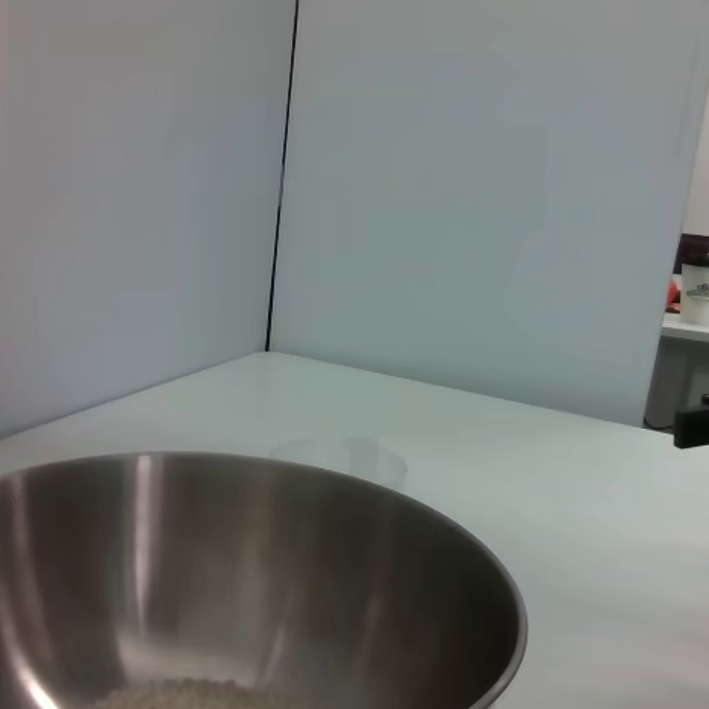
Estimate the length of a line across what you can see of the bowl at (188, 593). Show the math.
Physical size ≈ 9.9 cm
Edge pixels: (190, 453), (190, 677)
Size in pixels = 677 - 453 = 224 px
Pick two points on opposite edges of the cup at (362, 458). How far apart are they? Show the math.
Physical size ≈ 9.7 cm
Edge pixels: (291, 440), (407, 470)
Size in pixels = sqrt((407 - 291)^2 + (470 - 440)^2) = 120 px
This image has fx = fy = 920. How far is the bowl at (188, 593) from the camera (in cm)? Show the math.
Distance = focal length * physical size / size in pixels = 920 * 9.9 / 224 = 40.7 cm
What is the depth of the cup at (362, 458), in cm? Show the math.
Distance = focal length * physical size / size in pixels = 920 * 9.7 / 120 = 74.4 cm
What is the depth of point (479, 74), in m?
0.891
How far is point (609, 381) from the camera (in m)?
0.912
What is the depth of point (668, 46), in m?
0.831
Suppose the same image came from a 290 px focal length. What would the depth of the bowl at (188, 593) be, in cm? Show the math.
Distance = focal length * physical size / size in pixels = 290 * 9.9 / 224 = 12.8 cm
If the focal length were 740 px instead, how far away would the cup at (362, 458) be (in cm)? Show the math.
Distance = focal length * physical size / size in pixels = 740 * 9.7 / 120 = 59.8 cm
